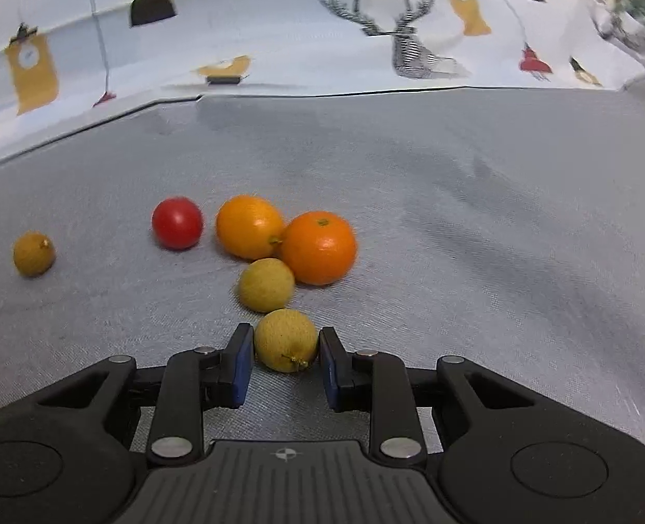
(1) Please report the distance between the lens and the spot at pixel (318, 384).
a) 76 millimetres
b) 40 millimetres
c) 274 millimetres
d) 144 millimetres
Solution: d) 144 millimetres
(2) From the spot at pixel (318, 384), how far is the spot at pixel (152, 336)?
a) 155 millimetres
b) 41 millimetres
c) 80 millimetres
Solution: c) 80 millimetres
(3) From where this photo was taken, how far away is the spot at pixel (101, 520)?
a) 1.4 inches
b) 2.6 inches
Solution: a) 1.4 inches
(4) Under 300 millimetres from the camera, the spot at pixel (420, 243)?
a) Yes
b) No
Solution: a) Yes
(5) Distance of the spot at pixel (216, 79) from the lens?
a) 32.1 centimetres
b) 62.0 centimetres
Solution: a) 32.1 centimetres
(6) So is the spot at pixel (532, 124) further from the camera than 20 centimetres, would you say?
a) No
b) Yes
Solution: b) Yes
